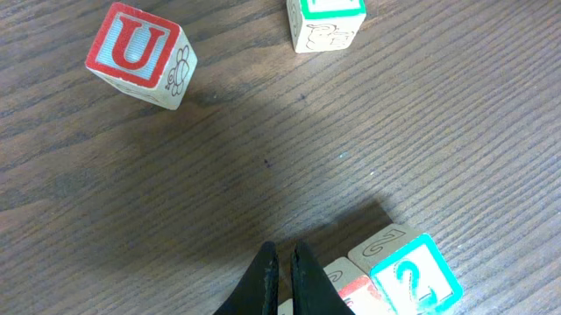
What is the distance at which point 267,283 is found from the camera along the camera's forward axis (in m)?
0.07

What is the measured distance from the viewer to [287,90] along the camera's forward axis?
14.6 cm

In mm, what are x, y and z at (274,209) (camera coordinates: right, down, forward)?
(-4, 25, 139)

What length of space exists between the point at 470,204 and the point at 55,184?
20.5cm

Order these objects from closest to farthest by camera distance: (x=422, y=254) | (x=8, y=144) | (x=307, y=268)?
(x=307, y=268) < (x=422, y=254) < (x=8, y=144)

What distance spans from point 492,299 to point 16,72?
26.1cm

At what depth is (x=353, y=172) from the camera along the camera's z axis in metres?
0.14

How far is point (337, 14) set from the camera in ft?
0.39

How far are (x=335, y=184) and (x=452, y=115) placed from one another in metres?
0.07

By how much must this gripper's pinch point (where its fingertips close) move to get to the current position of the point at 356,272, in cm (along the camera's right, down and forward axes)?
(3.0, 1.2, 1.8)

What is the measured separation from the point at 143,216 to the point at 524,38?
22.6 cm

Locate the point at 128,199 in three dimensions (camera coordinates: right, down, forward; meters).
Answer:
(-0.073, 0.019, 0.134)

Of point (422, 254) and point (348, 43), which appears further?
point (348, 43)

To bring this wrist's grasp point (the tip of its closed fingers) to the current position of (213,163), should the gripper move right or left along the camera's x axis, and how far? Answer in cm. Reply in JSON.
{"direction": "left", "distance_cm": 3.3}

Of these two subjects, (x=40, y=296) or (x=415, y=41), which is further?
(x=415, y=41)

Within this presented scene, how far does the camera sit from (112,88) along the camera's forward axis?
0.14 meters

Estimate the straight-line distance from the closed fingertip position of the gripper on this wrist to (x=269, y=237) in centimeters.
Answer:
4.3

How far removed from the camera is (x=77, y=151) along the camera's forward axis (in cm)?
13.5

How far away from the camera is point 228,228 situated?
0.14 m

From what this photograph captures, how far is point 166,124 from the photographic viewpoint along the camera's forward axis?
0.457 ft

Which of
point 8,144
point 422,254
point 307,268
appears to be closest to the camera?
point 307,268

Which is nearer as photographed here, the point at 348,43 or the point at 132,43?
the point at 132,43

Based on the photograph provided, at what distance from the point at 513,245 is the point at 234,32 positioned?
0.18 metres

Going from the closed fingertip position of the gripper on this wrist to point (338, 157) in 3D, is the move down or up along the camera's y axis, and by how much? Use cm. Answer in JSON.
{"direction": "up", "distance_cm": 3.4}

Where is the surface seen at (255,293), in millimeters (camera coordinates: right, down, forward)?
(-6, 31, 64)

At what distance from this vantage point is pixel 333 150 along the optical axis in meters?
0.14

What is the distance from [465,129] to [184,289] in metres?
0.16
